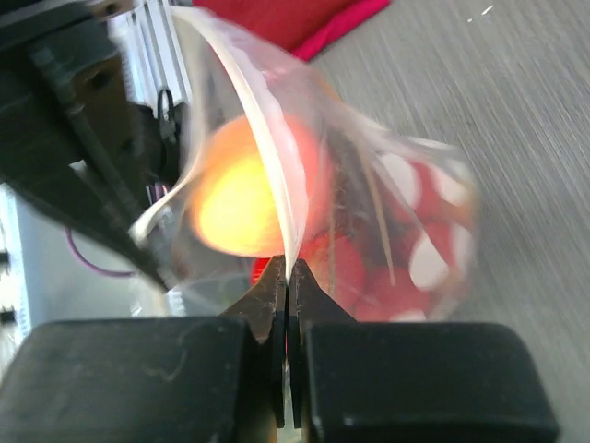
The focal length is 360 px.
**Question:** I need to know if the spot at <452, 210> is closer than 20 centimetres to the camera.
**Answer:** no

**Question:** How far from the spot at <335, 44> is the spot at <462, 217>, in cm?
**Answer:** 25.9

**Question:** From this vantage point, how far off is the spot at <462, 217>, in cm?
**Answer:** 35.5

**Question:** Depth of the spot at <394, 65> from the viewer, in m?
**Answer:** 0.410

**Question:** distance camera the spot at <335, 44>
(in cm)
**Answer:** 44.3

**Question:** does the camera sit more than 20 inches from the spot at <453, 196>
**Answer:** no

